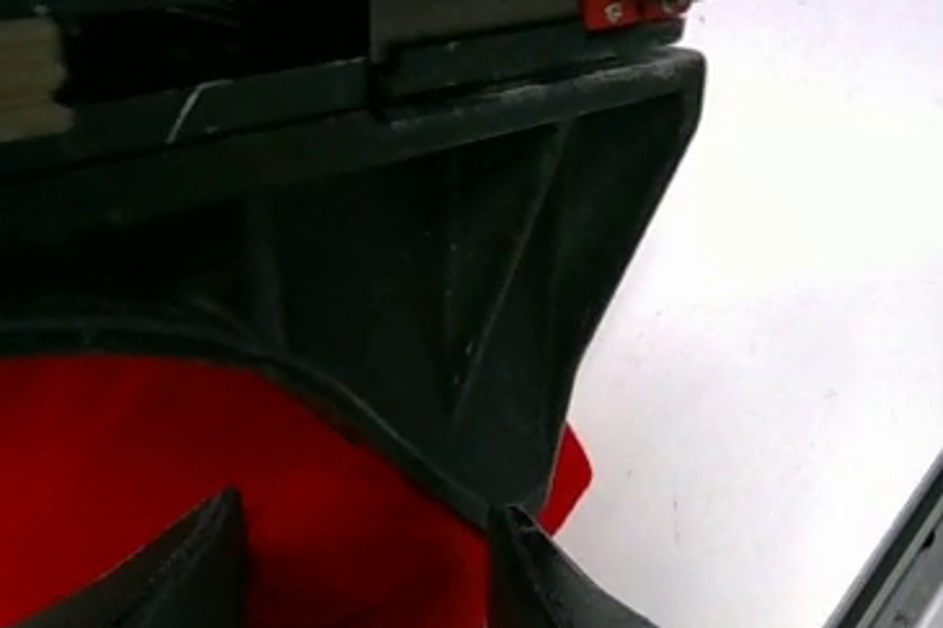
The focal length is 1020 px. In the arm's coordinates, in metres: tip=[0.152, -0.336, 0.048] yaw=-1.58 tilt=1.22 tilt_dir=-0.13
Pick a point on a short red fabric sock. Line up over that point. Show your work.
Short red fabric sock: at (27, 474)
Where the gripper would land: (339, 542)
Error right in the image ≈ -0.049 m
Error up in the image ≈ 0.009 m
Image right, in the arm's axes = (cos(yaw), sin(yaw)) = (cos(-1.58), sin(-1.58)) = (-0.009, -1.000)
Image up, in the arm's axes = (-sin(yaw), cos(yaw)) = (1.000, -0.009)
Move = error right · image right + error up · image up = -0.049 · (-0.009, -1.000) + 0.009 · (1.000, -0.009) = (0.009, 0.049) m
Goal = tip + move = (0.152, -0.336) + (0.009, 0.049) = (0.161, -0.287) m
Length of the move = √(0.009² + 0.049²) = 0.050 m
Lined up to begin with (within 0.02 m)? 0.050 ≥ 0.02, so no
